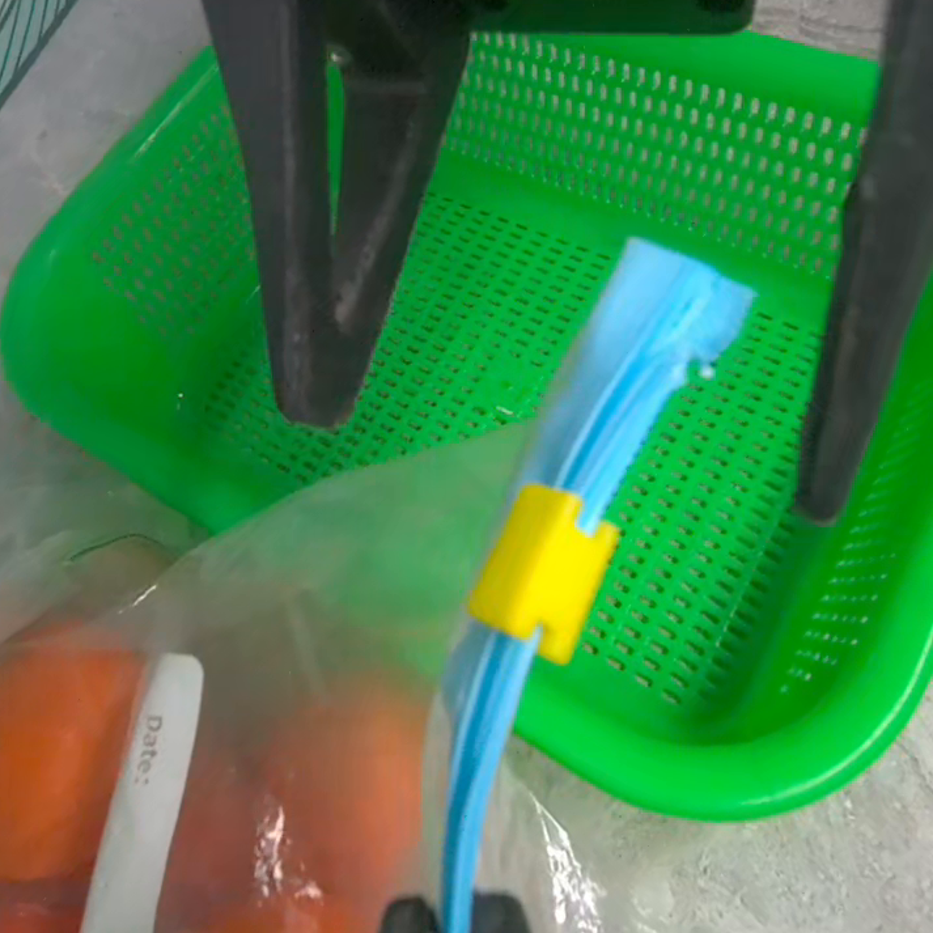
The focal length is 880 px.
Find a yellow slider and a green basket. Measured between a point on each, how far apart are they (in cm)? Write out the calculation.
Yellow slider: pixel (539, 572), depth ≈ 8.1 cm
Green basket: pixel (906, 518), depth ≈ 27.0 cm
Offset in the image plane ≈ 13.4 cm
Depth offset = 27.0 - 8.1 = 18.9 cm
Distance = sqrt(offset in the image plane^2 + depth offset^2) = sqrt(13.4^2 + 18.9^2) = 23.2 cm
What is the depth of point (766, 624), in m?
0.338
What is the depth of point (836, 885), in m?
0.299
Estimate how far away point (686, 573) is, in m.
0.354
